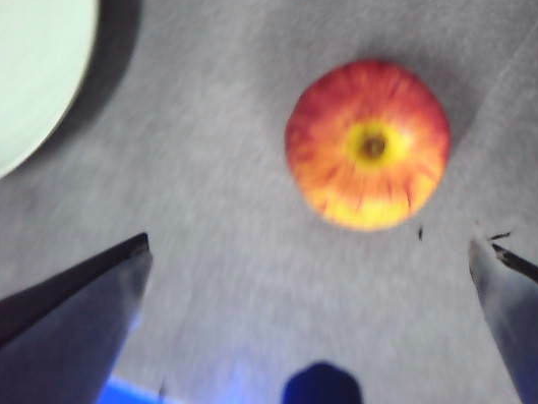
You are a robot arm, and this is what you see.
Operator: To pick up the apple at (366, 134), how wide is it across (centimeters)?
Robot: 6.6 centimeters
Operator: What's the z-distance of the apple at (366, 134) from the camera (centimeters)?
Robot: 18.2 centimeters
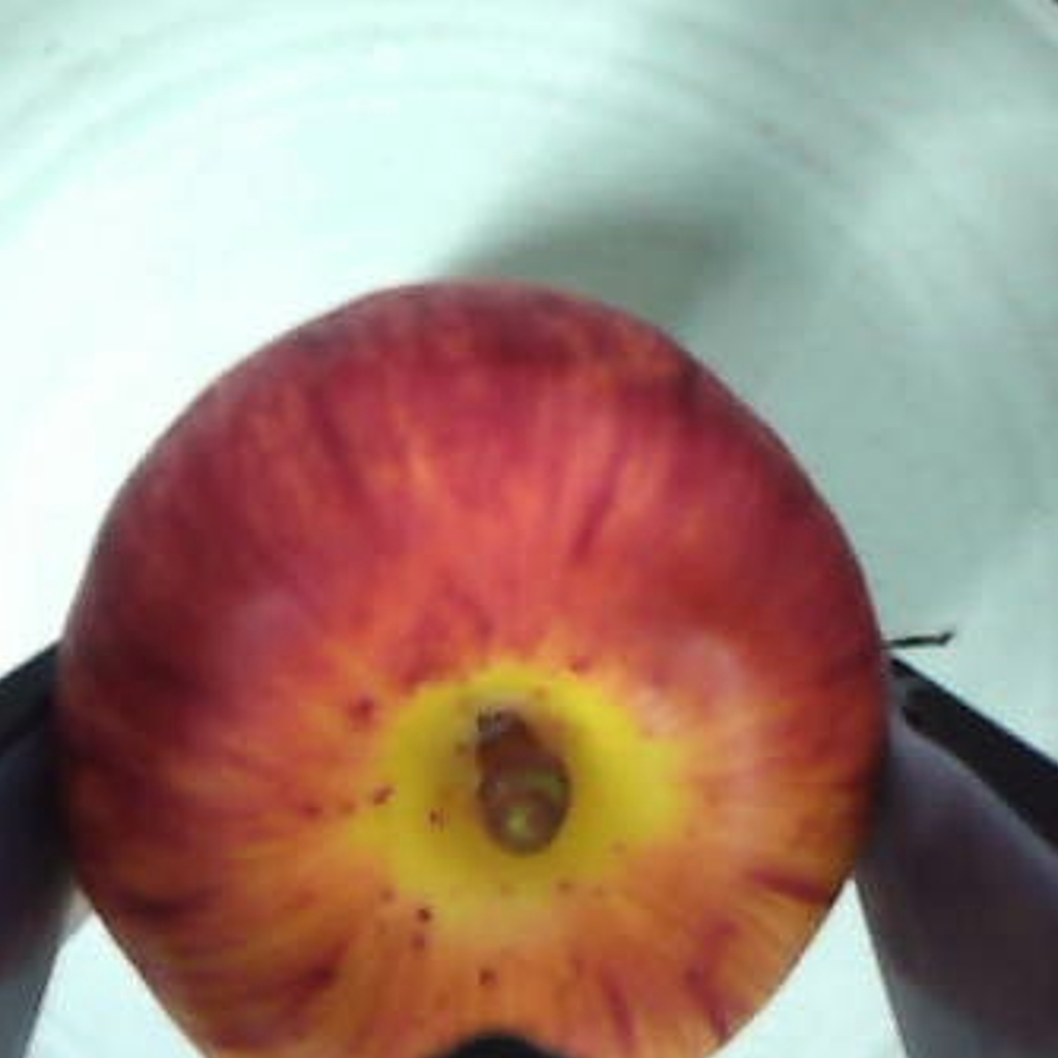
Operator: What's the z-distance of the apple at (473, 673) from the camera (centimeters)?
Robot: 10.0 centimeters
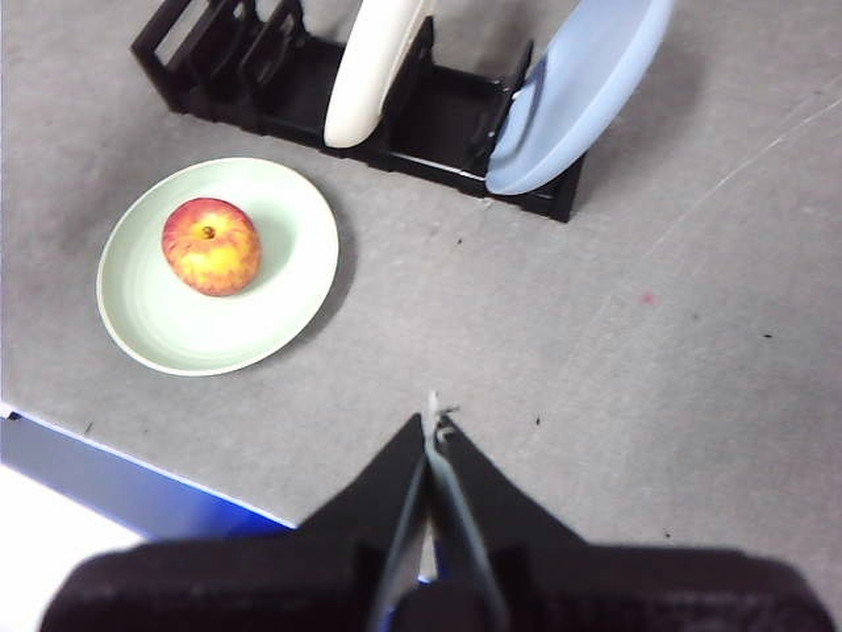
Operator: What's the z-distance of the apple at (208, 240) from the camera (centimeters)?
Robot: 44.4 centimeters
